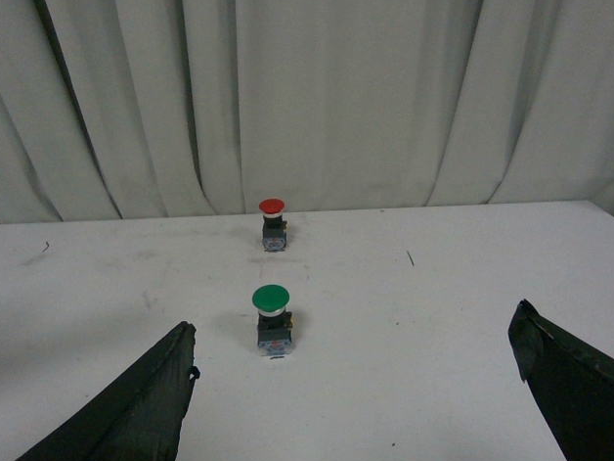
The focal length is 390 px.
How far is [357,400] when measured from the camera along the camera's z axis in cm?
37.6

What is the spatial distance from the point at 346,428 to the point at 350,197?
16.80 inches

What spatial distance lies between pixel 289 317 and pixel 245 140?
1.059ft

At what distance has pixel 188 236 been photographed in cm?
65.8

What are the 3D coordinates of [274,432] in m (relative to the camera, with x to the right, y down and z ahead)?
(-0.030, 0.184, 0.350)

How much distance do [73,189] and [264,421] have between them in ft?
1.766

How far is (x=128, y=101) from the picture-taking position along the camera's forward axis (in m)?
0.586

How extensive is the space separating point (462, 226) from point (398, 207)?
0.393 feet

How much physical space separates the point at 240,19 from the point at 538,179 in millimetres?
565

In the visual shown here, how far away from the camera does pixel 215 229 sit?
2.216ft

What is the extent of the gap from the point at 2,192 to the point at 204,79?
1.391 ft

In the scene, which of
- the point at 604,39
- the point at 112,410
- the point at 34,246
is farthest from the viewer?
the point at 34,246

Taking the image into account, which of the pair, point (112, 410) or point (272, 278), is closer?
point (112, 410)

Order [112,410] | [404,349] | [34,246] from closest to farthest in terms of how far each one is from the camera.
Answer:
[112,410], [404,349], [34,246]

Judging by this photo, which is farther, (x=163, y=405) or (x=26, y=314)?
(x=26, y=314)

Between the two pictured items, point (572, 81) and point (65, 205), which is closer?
point (572, 81)

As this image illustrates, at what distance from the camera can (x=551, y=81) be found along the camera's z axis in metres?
0.581

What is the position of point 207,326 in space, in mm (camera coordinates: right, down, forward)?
(-121, 116, 471)

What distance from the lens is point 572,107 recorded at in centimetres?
60.8

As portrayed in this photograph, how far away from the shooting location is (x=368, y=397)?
0.378 metres

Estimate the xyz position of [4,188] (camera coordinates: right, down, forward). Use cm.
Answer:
(-52.3, -7.3, 66.7)

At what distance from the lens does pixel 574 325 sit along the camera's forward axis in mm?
455

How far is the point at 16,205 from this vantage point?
2.259 feet
